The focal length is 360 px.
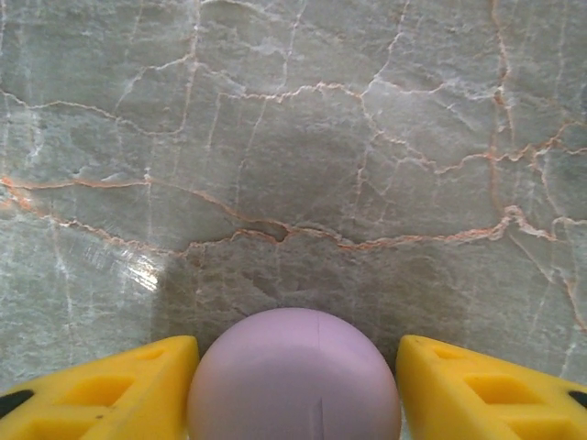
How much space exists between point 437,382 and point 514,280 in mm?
37

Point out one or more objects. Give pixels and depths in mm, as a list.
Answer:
- round lavender charging case [293, 381]: 74 mm

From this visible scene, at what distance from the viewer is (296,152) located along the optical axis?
0.282 ft

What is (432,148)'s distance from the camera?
85 mm

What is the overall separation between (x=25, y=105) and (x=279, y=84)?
6.3 centimetres

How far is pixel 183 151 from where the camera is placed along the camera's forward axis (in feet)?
0.286

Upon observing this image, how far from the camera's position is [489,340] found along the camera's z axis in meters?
0.091

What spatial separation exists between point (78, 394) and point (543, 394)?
0.085m

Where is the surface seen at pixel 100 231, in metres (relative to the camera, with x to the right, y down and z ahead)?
(-0.050, 0.004, 0.091)

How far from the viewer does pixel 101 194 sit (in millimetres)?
90

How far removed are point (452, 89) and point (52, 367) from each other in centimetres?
12.6

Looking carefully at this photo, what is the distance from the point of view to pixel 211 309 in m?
0.093

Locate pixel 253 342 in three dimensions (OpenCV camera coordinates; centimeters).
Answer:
(-0.9, 2.7, 7.7)

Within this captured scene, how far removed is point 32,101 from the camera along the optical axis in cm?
8.7

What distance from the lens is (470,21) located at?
3.14 inches
